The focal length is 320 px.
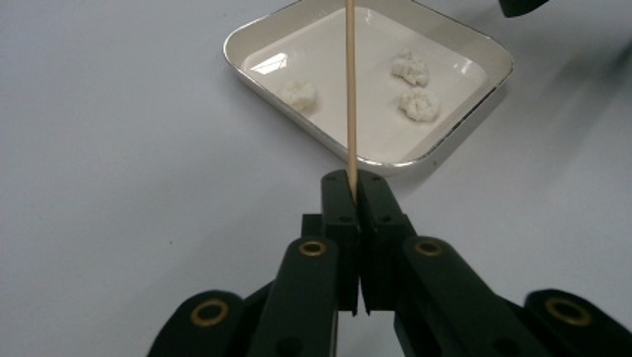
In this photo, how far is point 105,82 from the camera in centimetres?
20.8

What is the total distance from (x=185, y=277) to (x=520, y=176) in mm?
181

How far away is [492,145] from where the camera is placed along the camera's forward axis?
19.2 centimetres

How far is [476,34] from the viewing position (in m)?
0.227

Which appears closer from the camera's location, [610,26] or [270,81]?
[270,81]

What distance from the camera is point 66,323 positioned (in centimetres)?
12.7

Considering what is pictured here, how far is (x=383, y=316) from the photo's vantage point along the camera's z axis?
133 mm

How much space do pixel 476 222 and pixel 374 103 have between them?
9.2 centimetres

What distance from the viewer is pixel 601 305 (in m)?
0.141

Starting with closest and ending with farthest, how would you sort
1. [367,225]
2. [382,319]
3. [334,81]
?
[367,225], [382,319], [334,81]

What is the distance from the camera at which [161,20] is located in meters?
0.252

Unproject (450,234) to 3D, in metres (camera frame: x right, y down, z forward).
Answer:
(0.066, 0.027, 0.157)

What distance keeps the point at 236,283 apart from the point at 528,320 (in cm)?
11.2

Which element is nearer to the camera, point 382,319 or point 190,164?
point 382,319

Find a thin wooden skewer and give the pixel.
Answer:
(351, 89)

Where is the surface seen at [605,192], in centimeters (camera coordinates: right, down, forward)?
(15.8, 0.8, 17.5)

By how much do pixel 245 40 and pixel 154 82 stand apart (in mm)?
66

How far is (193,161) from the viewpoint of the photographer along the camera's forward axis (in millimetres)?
176
